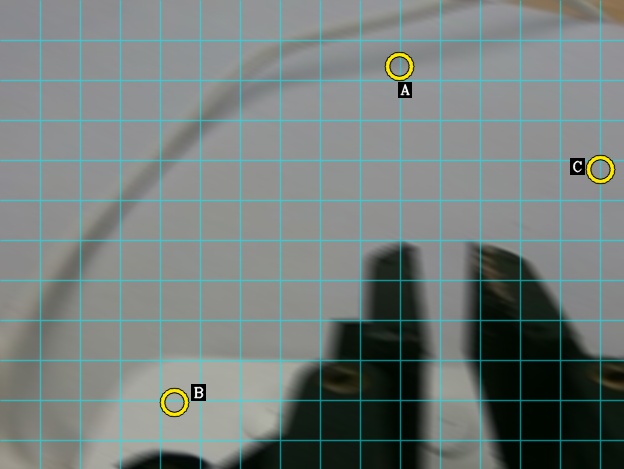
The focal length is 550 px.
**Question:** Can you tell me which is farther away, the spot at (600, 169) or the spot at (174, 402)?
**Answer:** The spot at (600, 169)

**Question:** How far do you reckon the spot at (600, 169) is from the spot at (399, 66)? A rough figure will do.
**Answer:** About 0.14 meters

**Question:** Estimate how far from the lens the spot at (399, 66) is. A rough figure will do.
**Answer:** About 0.31 meters

